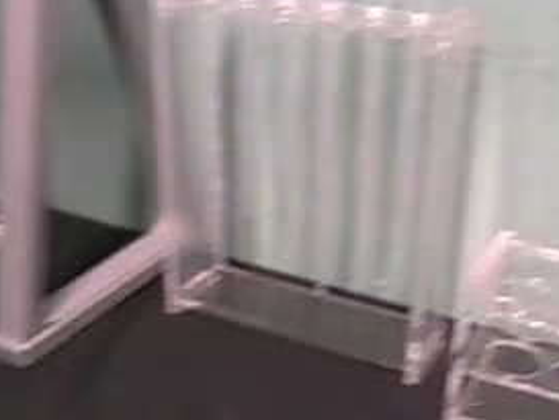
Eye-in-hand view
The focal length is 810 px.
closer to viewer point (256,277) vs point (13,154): Point (13,154)
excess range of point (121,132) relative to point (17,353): 12.7 cm
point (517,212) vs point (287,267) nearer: Point (517,212)
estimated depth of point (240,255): 53.2 cm
